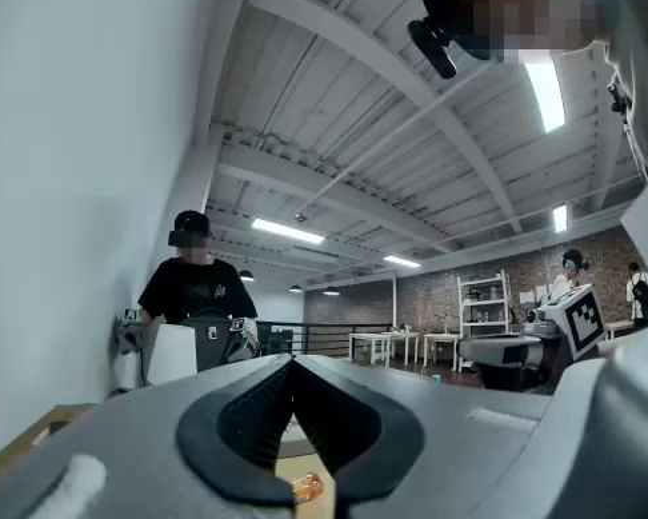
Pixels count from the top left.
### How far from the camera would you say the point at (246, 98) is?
1.45 meters.

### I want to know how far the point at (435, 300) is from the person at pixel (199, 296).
5.21 meters.

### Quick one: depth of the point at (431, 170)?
2.47 meters.

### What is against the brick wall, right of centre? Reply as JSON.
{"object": "white shelving unit"}

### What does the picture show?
A wide-angle view past a dark two-jaw gripper over a grey surface, with a person in a black T-shirt and headset on the left and other people, tables and shelves by a brick wall in a large room.

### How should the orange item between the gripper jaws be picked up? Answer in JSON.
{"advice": "Lower the open jaws around it, close them gently until it is held, then lift slowly."}

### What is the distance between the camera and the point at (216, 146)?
1.62 meters.

